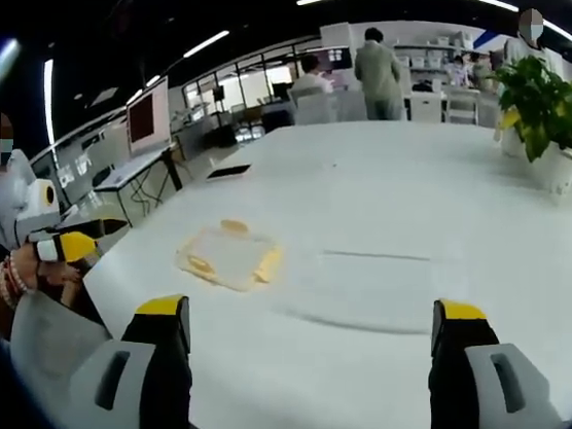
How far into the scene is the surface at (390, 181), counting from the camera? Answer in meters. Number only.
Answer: 0.424
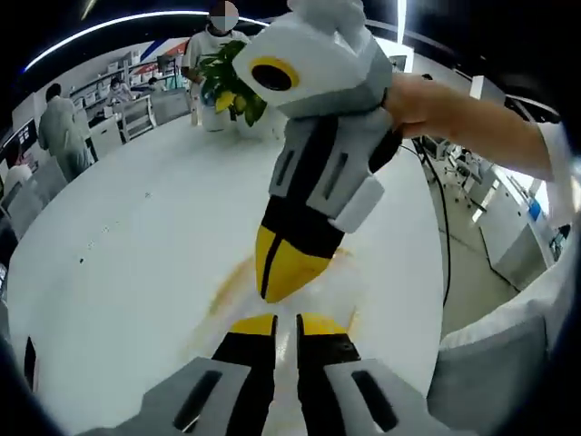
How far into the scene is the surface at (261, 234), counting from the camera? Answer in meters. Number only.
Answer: 0.135
